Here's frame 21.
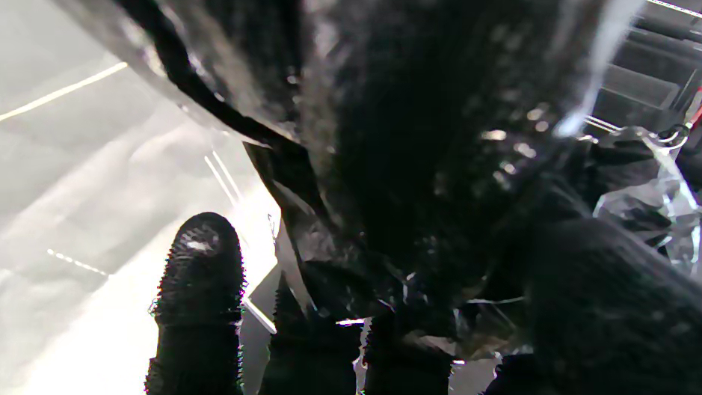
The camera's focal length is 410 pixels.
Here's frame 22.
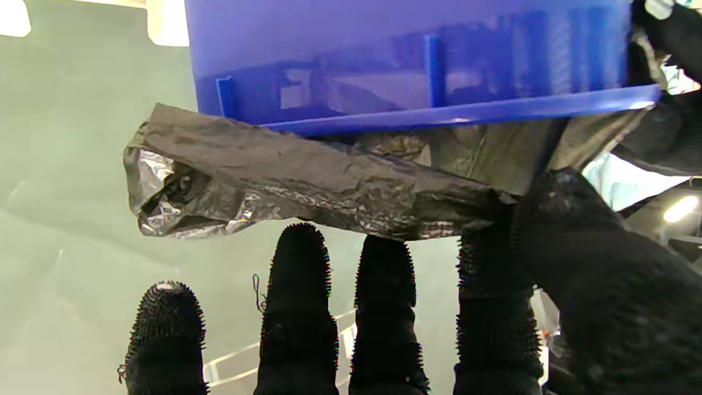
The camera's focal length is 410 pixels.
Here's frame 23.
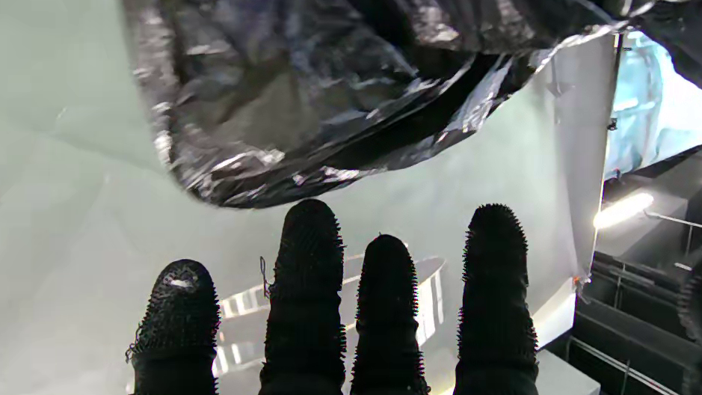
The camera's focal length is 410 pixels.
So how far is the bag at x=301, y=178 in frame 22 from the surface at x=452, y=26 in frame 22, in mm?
About 57 millimeters
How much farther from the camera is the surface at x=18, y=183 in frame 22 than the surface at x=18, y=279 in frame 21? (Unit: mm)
60 millimeters
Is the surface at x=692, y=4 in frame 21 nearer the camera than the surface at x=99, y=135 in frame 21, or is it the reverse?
The surface at x=99, y=135 in frame 21
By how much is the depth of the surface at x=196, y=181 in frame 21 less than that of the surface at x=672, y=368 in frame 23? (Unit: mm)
1861 millimeters
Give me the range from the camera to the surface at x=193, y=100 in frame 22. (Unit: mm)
About 572 millimeters
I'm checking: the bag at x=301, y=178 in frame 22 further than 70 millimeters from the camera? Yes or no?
Yes
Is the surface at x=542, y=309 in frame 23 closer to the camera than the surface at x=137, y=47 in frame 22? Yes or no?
No
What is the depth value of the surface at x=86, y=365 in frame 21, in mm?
About 465 millimeters
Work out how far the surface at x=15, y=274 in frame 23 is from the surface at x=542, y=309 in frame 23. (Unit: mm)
About 1279 millimeters
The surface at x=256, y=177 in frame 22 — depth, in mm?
About 97 millimeters
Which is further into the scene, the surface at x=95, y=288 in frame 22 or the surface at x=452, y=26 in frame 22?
The surface at x=95, y=288 in frame 22
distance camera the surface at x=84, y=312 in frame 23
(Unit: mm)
About 506 millimeters
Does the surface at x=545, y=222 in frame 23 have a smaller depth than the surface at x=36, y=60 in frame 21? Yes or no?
No
